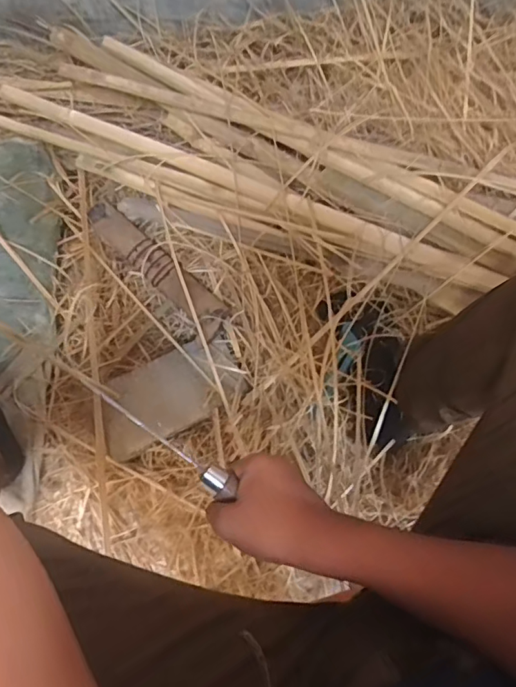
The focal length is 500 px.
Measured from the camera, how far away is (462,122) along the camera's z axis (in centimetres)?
70.4

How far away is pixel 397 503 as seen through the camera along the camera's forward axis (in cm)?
66.7

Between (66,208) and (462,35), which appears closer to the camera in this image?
(462,35)

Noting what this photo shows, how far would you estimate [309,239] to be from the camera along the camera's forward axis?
0.682 m

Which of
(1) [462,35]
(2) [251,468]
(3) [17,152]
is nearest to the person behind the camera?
(2) [251,468]

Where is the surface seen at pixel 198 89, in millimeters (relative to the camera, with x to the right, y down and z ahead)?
(-88, -373, 734)

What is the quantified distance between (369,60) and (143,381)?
570 mm

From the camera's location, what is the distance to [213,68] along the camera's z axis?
0.819m

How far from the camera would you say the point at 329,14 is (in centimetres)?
75.5

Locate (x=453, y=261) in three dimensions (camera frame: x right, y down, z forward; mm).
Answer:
(258, -108, 660)

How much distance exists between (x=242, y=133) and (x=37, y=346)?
1.421 ft

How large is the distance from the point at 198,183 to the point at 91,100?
0.295m

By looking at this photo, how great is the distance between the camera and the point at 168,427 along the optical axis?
0.683m

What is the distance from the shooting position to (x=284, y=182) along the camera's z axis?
2.392 feet

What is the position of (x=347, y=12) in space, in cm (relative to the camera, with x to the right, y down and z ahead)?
(13.3, -49.4, 74.6)

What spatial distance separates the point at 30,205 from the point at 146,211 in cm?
16.8

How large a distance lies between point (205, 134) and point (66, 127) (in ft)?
0.805

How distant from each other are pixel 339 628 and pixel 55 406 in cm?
51.1

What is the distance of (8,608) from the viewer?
209mm

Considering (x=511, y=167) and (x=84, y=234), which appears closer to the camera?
(x=511, y=167)

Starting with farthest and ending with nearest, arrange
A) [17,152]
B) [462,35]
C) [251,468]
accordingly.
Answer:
[17,152] → [462,35] → [251,468]

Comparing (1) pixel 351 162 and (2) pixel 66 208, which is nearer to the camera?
(1) pixel 351 162

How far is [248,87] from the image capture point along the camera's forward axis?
31.90 inches
